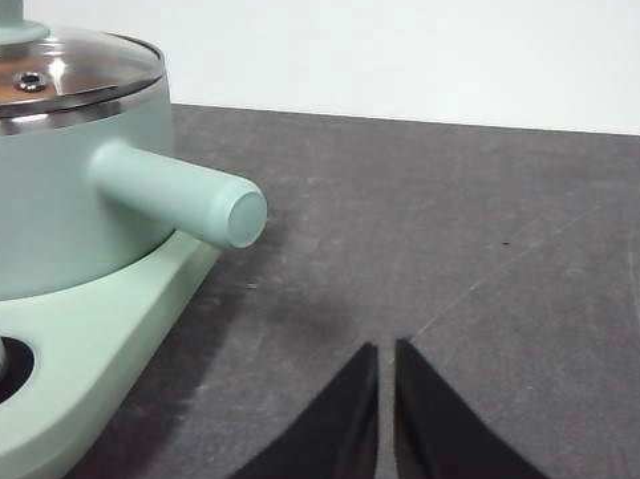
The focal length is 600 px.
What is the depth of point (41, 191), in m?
0.266
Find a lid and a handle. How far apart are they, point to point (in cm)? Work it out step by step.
Lid: at (48, 69), depth ≈ 27.5 cm
Handle: at (182, 193), depth ≈ 25.2 cm
Gap across the image ≈ 9.0 cm
Depth gap = 27.5 - 25.2 = 2.3 cm
Total distance = sqrt(gap across the image^2 + depth gap^2) = sqrt(9.0^2 + 2.3^2) = 9.3 cm
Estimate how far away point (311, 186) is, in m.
0.545
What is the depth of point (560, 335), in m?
0.369
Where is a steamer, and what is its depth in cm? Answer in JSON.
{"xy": [28, 201], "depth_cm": 26.5}
